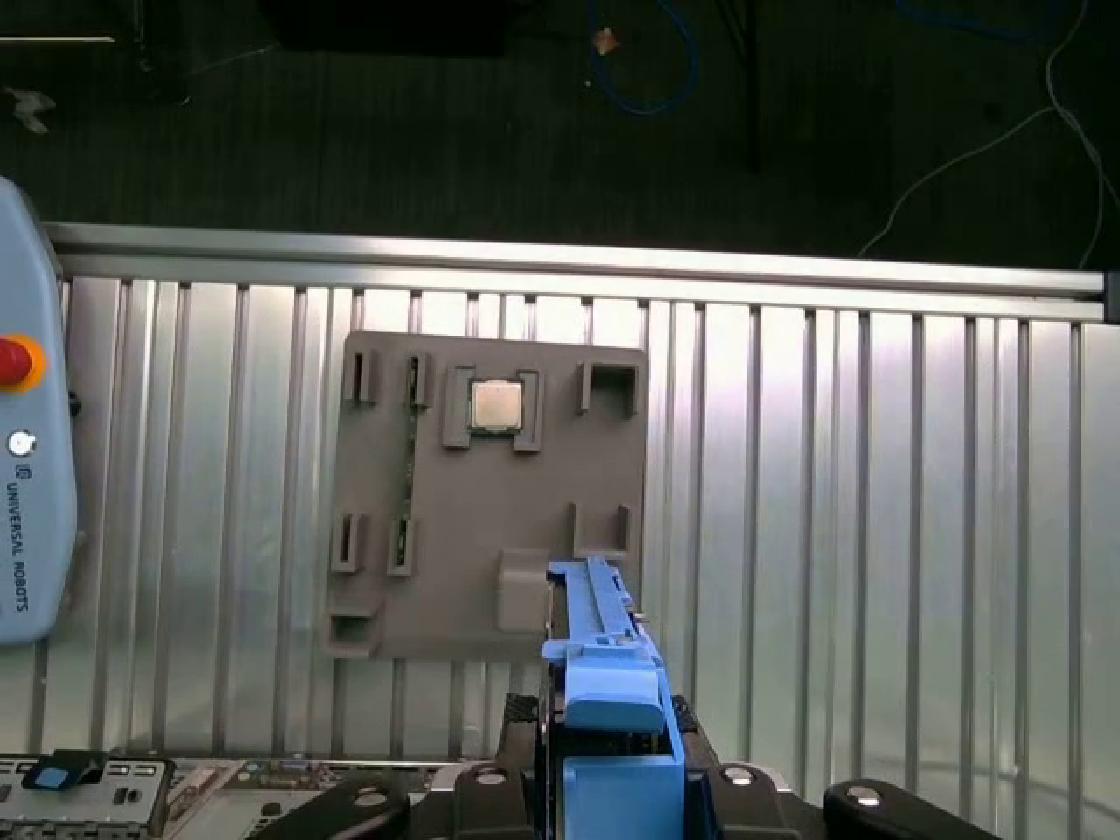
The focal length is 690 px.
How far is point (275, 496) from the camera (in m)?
0.466
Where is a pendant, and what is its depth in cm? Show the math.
Location: (27, 475)
Edge pixels: (39, 223), (39, 639)
Size in the image = 639 - 223 = 416 px
Real size: about 26.2 cm
Depth = focal length * real size / size in the image = 690 * 26.2 / 416 = 43.5 cm
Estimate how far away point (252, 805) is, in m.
0.389
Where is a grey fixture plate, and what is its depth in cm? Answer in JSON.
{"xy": [492, 492], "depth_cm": 46.4}
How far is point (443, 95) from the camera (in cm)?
129.5
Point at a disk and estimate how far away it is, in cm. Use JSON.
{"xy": [604, 672], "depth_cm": 12.6}
